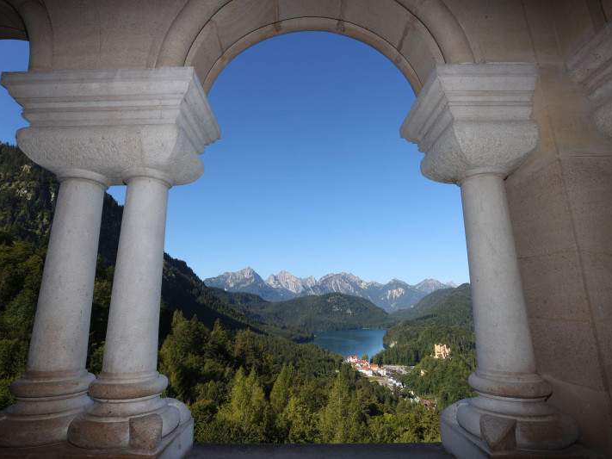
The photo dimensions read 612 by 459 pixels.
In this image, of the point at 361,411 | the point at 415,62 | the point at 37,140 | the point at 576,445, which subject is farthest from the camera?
the point at 361,411

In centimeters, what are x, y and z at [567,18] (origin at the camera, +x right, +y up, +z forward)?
(331, 267, 417)

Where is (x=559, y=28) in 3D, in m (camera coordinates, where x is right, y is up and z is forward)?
(3.25, 2.58, 4.24)

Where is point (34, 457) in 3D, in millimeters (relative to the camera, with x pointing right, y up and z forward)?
(-2623, -2196, 3079)

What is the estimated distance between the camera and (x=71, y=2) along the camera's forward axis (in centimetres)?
420

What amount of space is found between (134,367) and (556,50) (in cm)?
628

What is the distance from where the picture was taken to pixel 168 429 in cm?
335

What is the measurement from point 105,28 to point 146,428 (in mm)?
4778

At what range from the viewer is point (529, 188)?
157 inches

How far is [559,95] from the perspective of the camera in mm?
3975

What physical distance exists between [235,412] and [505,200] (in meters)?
62.6

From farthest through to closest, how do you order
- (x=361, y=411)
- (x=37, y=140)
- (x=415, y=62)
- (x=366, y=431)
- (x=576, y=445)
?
(x=361, y=411) → (x=366, y=431) → (x=415, y=62) → (x=37, y=140) → (x=576, y=445)

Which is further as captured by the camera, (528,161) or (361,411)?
(361,411)

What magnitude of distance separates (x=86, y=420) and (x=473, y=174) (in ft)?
16.5

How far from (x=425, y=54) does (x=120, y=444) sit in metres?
5.76

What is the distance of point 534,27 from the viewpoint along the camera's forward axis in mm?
4274

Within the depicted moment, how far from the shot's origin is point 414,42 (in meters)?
4.56

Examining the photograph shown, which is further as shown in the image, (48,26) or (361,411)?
(361,411)

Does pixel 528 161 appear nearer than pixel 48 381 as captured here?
No

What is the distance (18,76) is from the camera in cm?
381

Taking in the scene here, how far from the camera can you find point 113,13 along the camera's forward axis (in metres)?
4.19

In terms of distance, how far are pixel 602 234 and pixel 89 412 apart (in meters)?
5.59

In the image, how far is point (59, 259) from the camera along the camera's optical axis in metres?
3.74
